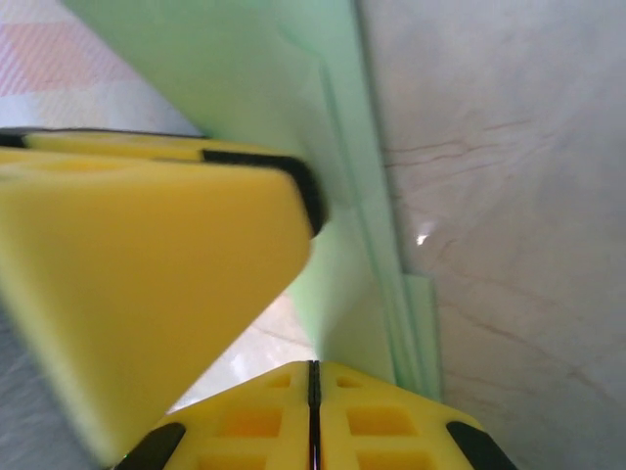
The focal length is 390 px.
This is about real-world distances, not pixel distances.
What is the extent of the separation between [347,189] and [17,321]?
5.3 cm

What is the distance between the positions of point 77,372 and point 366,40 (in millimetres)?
60

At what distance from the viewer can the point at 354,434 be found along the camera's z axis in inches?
2.73

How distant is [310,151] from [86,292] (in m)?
0.05

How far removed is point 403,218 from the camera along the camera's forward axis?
68mm

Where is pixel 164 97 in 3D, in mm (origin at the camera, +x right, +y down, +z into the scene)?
(-43, -42, 115)

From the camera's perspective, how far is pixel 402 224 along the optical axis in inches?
2.71

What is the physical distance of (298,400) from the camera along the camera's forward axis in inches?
2.73

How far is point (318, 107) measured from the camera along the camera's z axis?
7.2 cm

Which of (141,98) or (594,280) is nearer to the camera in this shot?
(594,280)

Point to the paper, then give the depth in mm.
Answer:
(293, 88), 75 mm

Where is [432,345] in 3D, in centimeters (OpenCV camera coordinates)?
(2.4, 2.1, 7.3)

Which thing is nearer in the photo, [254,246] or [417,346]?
[254,246]

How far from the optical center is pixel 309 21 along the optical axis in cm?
6.6

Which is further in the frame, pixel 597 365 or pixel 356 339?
pixel 356 339

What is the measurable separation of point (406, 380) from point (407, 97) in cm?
5.6

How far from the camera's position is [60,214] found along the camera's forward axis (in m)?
0.04

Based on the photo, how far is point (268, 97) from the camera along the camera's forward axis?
0.08 meters
